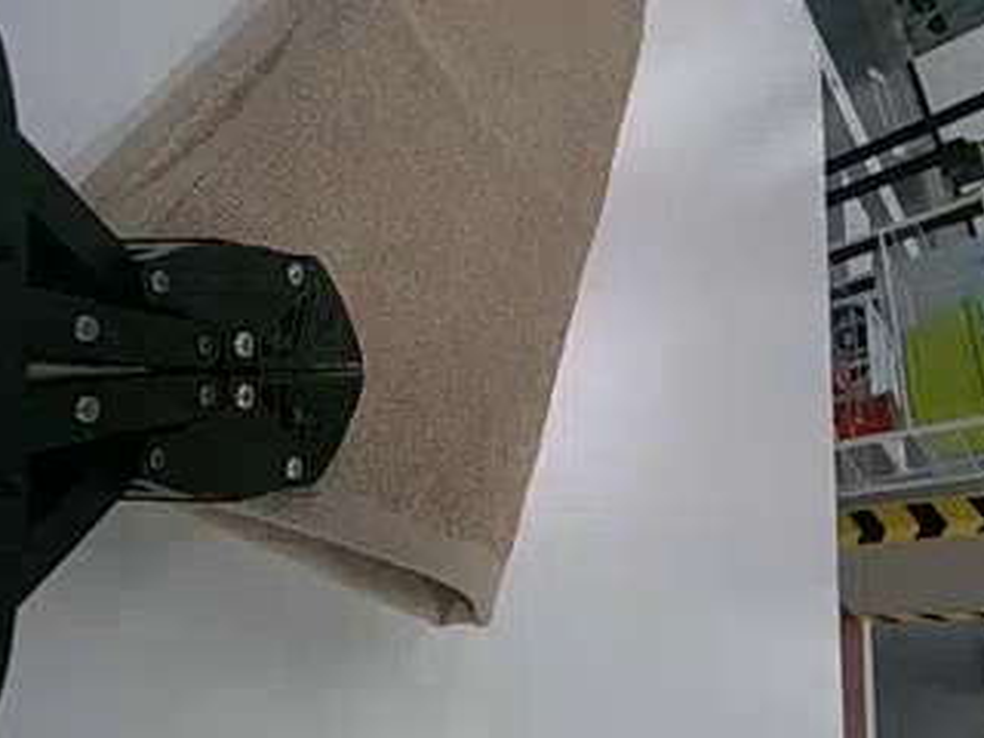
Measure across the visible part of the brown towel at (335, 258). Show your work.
Actual size ≈ 17.7 cm
Opposite edges: (88, 193), (567, 319)
Size in the image = √((567 − 88)² + (319 − 193)²) = 495 px
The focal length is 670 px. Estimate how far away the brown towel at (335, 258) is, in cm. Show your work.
Depth = focal length × actual size / size in the image = 670 × 17.7 / 495 = 24.0 cm
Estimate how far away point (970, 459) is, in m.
1.73
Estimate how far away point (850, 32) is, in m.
6.88
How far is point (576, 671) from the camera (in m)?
0.27
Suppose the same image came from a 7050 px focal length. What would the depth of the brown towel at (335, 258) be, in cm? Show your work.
Depth = focal length × actual size / size in the image = 7050 × 17.7 / 495 = 252.1 cm
